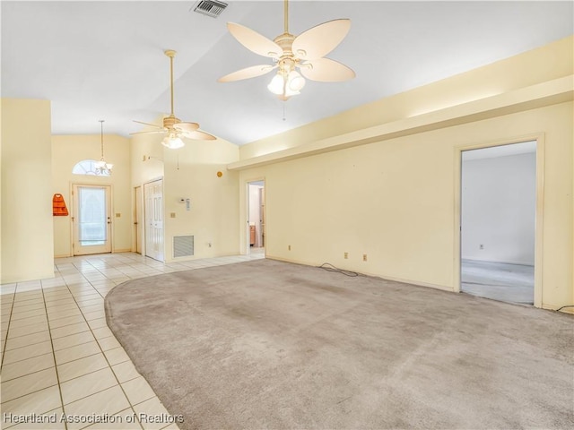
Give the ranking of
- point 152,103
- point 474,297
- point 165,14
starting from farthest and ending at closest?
point 152,103, point 474,297, point 165,14

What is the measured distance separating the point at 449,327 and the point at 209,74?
16.5 ft

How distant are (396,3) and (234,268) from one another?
205 inches

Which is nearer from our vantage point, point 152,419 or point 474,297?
point 152,419

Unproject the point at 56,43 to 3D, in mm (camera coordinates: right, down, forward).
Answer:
(-2851, -2121, 3406)

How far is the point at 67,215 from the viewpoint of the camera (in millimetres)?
7789

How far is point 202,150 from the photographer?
7.40m

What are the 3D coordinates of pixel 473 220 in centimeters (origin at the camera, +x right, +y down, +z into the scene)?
(498, 16, 738)

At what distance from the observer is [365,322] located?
3064mm

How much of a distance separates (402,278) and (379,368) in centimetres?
291

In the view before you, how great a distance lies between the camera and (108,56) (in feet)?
12.5

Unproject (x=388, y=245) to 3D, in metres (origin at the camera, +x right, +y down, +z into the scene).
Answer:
(1.83, 0.54, 4.96)

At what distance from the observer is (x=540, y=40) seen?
10.7 ft

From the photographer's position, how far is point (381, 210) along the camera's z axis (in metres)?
5.06

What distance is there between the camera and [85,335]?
2.79m

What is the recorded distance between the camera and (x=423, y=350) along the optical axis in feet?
8.03

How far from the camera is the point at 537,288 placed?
3537 mm

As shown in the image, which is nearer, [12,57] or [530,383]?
[530,383]

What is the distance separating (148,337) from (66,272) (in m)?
4.38

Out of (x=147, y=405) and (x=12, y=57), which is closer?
(x=147, y=405)

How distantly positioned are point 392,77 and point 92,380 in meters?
5.02

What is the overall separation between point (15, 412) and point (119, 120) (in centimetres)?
671

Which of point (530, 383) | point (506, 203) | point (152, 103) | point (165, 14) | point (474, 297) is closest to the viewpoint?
point (530, 383)
